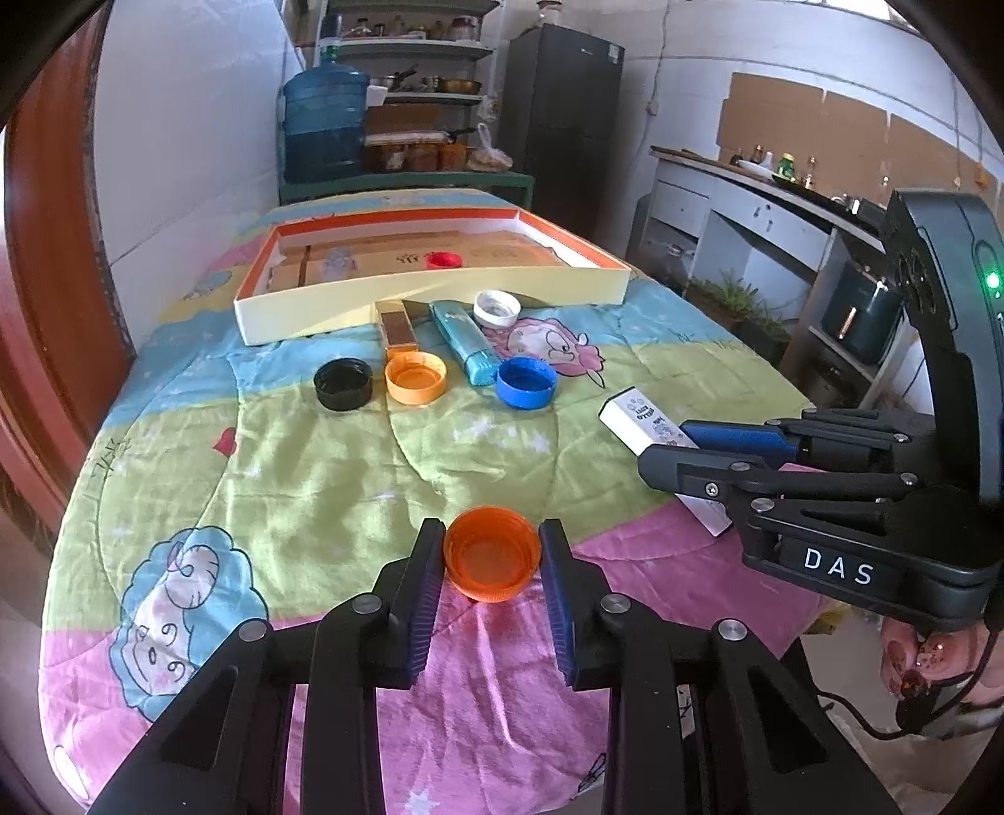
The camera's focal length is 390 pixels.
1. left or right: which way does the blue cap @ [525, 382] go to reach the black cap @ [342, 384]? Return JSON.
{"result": "left"}
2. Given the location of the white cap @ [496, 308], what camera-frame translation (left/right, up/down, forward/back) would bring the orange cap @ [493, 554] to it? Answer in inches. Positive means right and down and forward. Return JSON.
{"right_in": 0.1, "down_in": -4.9, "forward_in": 5.5}
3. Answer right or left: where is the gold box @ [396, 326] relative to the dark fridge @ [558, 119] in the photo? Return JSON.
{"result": "left"}
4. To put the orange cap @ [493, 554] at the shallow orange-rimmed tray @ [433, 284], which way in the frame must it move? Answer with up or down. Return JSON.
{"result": "up"}
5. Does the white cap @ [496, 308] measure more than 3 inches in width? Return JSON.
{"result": false}
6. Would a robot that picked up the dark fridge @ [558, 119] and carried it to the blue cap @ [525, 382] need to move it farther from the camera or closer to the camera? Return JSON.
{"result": "closer"}
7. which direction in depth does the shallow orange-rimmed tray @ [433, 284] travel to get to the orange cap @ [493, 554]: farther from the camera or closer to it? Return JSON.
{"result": "closer"}
